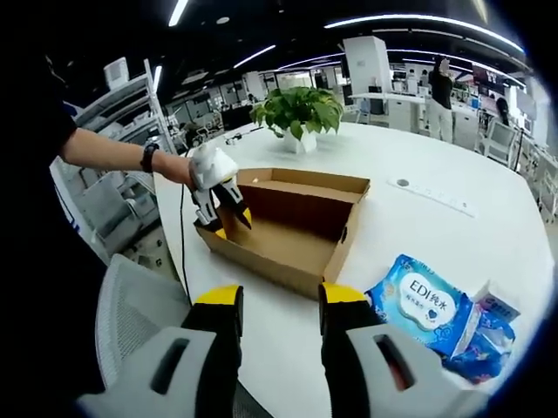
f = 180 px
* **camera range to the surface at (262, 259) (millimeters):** 268
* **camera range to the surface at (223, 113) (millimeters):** 2698
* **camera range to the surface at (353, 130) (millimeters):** 911
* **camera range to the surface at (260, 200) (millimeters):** 445
